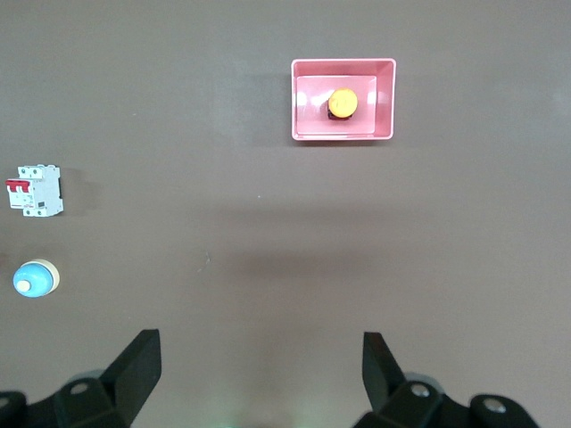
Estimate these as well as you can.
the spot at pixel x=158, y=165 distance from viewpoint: 57 centimeters
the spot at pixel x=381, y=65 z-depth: 49 centimeters
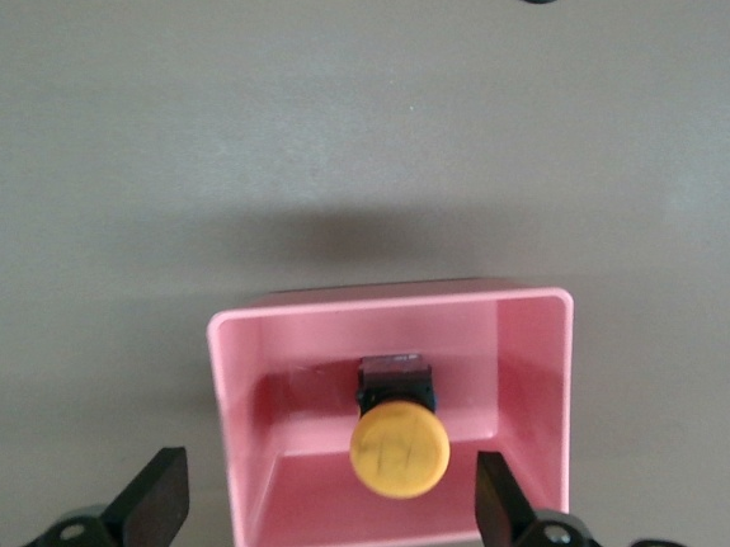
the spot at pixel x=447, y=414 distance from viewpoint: 27 centimeters
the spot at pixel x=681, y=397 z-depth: 28 centimeters
